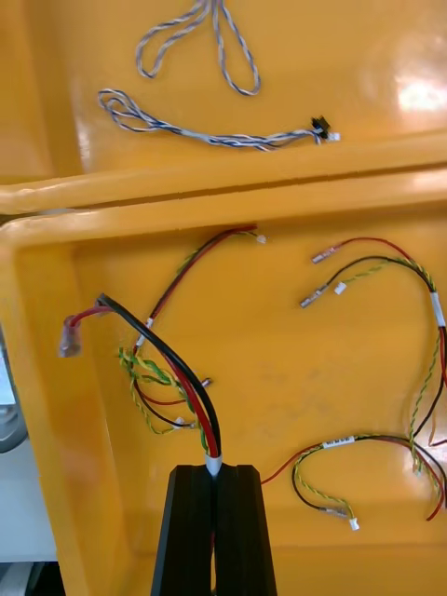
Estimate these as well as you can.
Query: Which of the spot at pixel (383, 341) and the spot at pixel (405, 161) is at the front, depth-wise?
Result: spot at pixel (405, 161)
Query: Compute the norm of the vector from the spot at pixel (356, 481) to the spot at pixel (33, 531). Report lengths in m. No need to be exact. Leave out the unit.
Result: 0.28
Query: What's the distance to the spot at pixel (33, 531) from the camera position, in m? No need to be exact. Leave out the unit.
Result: 0.32
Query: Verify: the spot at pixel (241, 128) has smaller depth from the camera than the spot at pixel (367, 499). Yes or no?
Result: Yes.
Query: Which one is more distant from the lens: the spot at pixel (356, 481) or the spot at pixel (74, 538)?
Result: spot at pixel (356, 481)
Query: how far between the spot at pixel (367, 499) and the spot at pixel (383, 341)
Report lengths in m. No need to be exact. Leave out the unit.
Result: 0.13
